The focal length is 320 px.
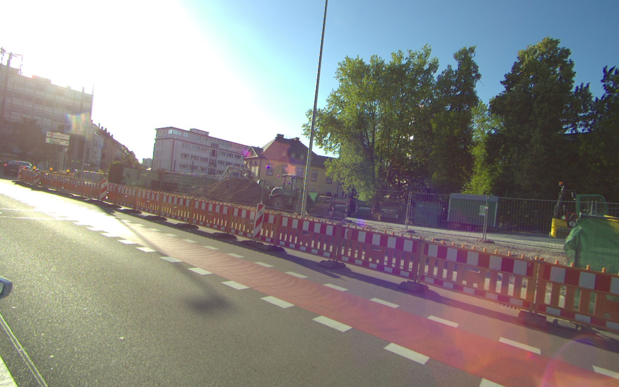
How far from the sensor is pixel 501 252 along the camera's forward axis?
11.7 metres

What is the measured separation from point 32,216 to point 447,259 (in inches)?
463

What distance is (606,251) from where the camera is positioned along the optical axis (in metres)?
5.58

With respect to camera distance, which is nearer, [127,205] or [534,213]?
[127,205]

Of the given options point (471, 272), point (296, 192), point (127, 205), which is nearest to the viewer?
point (471, 272)

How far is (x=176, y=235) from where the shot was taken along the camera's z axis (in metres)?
9.93

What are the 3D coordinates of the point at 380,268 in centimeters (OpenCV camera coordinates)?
(167, 153, 765)

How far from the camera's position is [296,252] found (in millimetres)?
9628

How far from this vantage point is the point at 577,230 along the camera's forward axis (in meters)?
13.3

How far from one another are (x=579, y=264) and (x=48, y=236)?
15.1 metres

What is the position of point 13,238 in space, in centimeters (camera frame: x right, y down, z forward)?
(-614, 72, 657)

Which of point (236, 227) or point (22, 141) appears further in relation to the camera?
point (22, 141)

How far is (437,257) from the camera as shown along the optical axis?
6877 millimetres

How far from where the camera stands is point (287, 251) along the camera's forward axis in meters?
9.68

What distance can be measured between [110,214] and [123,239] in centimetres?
610

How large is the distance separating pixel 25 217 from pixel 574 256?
18.2 m

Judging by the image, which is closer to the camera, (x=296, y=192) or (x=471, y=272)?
(x=471, y=272)

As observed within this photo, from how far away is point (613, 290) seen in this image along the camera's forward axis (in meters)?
5.25

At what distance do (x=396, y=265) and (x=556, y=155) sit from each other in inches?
1003

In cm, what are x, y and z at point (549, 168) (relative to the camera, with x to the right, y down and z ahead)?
(2321, -317, 3100)

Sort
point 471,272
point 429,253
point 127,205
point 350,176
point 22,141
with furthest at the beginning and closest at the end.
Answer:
1. point 22,141
2. point 350,176
3. point 127,205
4. point 471,272
5. point 429,253

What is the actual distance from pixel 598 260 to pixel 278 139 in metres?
70.9

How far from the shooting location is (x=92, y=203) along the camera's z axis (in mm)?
16726
